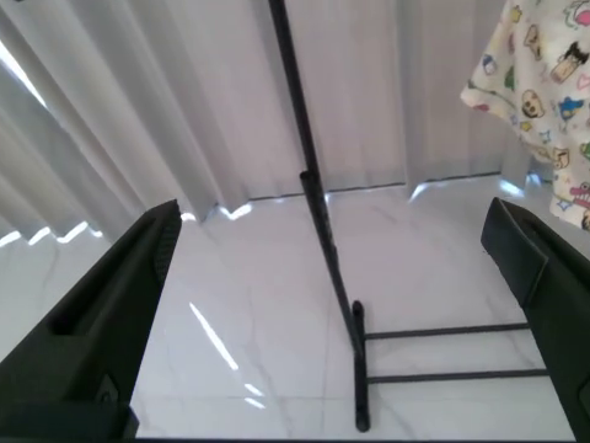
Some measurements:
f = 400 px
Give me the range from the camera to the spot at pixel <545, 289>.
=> 0.17 m
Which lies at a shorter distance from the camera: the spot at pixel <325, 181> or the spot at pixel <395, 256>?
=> the spot at pixel <395, 256>
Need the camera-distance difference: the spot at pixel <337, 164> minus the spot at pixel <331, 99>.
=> 0.22 m
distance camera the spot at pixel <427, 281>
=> 1.38 m
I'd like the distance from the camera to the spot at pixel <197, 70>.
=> 1.41 m
